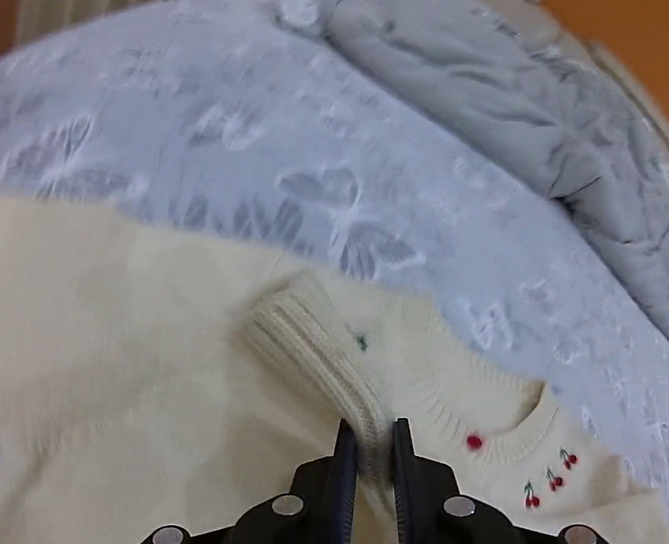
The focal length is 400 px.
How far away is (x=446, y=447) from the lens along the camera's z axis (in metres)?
0.240

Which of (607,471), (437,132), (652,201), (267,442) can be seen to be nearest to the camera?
(267,442)

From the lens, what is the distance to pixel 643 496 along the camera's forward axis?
0.979 ft

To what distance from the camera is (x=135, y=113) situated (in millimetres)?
303

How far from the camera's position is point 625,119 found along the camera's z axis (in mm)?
1080

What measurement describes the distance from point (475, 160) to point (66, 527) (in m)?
0.695

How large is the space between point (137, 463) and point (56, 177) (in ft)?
0.666

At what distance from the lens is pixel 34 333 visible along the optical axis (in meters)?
0.163

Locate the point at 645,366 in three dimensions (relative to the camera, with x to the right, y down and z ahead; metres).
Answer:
(0.552, 0.150, 0.529)

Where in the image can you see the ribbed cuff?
(311, 347)

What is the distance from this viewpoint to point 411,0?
0.801 m

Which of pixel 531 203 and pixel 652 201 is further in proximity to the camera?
pixel 652 201

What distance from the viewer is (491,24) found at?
3.157 feet

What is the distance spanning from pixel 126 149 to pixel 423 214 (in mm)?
297

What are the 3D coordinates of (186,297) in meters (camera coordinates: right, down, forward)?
(-0.088, 0.013, 0.223)

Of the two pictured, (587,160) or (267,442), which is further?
(587,160)

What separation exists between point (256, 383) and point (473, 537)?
16.5 cm

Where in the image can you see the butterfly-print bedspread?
(196, 129)

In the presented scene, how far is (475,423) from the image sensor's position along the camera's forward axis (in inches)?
10.40
